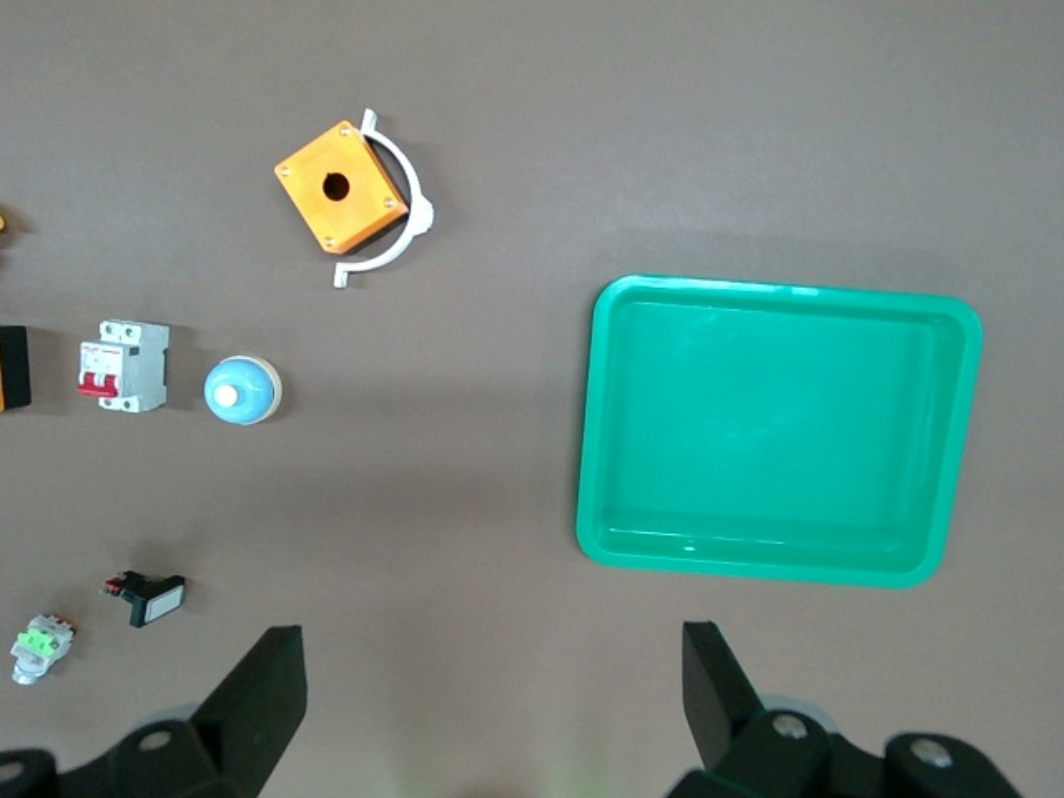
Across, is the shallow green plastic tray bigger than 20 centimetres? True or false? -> true
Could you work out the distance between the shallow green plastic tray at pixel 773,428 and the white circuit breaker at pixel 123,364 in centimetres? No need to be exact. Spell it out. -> fifty-seven centimetres
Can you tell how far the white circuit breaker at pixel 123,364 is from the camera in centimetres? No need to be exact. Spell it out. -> fifty-three centimetres
